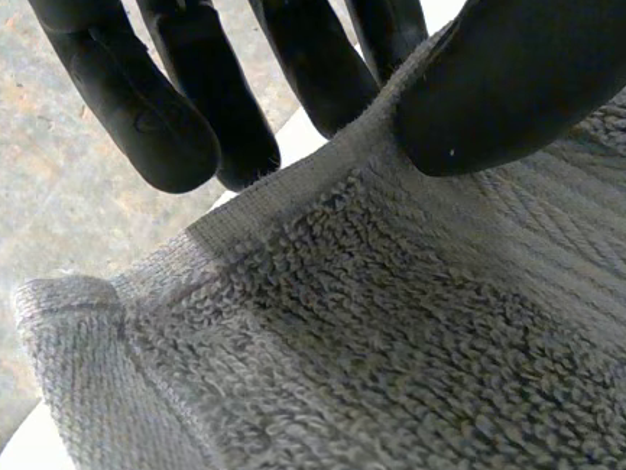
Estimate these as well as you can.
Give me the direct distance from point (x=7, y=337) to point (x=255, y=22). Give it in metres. 0.382 meters
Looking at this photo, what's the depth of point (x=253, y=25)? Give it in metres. 0.554 meters
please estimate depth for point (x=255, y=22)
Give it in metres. 0.553 meters
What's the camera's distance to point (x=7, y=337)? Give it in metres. 0.548 meters
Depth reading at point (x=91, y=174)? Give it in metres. 0.537 meters
